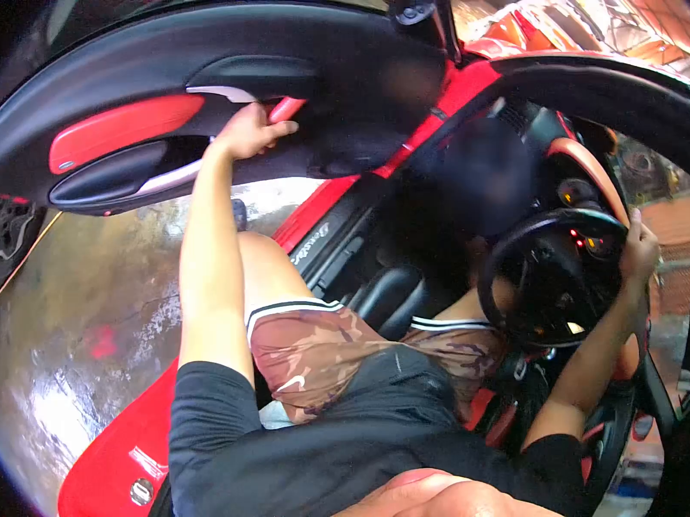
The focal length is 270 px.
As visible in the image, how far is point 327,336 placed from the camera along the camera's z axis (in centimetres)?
48.0

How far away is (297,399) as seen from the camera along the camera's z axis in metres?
0.41

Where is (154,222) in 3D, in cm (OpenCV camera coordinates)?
(-76.9, -14.8, 86.4)

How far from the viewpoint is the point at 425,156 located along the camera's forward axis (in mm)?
751

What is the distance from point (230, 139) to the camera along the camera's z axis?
13.06 inches

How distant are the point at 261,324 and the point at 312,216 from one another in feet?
1.33

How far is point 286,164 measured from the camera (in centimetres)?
55.1

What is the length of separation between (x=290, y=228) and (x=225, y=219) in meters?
0.44

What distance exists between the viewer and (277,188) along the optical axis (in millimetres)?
1468

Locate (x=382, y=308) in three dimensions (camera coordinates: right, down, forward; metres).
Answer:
(0.094, 0.127, 0.670)

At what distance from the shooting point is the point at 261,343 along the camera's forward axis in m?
0.45

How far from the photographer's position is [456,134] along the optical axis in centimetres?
61.6

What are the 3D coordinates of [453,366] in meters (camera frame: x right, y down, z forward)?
(0.236, 0.239, 0.517)

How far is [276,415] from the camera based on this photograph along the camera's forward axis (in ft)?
1.33
